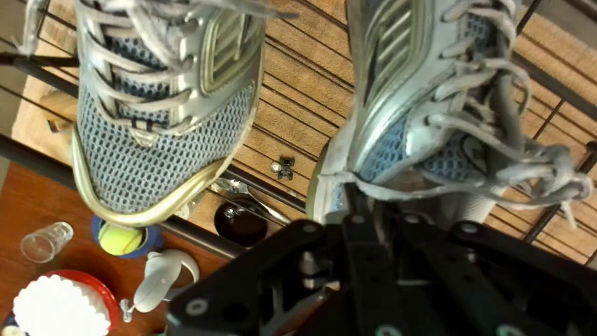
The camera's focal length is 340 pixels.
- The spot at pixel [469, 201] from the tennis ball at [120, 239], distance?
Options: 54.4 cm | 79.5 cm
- 54.4 cm
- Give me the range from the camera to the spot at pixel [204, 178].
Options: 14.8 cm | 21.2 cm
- 21.2 cm
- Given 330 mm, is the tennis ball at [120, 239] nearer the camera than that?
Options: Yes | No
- No
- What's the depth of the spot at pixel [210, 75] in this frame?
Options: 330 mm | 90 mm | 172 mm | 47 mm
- 172 mm
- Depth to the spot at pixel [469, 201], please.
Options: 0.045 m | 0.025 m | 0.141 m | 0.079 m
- 0.141 m
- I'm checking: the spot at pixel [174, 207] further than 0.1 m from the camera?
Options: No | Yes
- Yes
